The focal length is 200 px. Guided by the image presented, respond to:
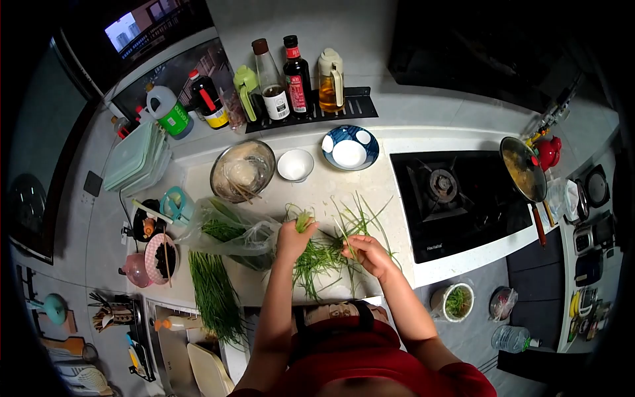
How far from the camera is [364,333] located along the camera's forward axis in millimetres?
372

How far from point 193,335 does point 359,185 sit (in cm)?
106.6

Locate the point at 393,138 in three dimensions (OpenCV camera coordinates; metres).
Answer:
(0.313, -0.254, 0.775)

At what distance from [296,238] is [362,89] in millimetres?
496

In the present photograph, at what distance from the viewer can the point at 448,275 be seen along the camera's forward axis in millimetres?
582

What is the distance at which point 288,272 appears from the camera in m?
0.394

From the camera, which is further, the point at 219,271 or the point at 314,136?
the point at 314,136

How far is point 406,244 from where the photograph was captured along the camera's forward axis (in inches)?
25.04

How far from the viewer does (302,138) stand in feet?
2.538

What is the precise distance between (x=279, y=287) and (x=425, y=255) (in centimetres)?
50.7

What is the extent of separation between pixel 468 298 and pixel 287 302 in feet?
4.483

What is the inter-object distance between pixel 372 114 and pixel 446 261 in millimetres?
565

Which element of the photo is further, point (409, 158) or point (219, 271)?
point (409, 158)

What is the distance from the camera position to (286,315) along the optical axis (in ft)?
1.181

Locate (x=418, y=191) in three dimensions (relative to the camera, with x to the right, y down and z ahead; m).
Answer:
(0.376, -0.034, 0.693)

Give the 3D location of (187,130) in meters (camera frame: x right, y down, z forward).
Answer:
(-0.566, -0.303, 0.714)

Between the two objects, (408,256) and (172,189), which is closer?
(408,256)

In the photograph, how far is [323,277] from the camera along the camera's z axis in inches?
24.17

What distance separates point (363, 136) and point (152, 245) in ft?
3.160

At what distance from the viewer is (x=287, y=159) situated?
71.5 centimetres

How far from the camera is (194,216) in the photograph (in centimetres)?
55.8
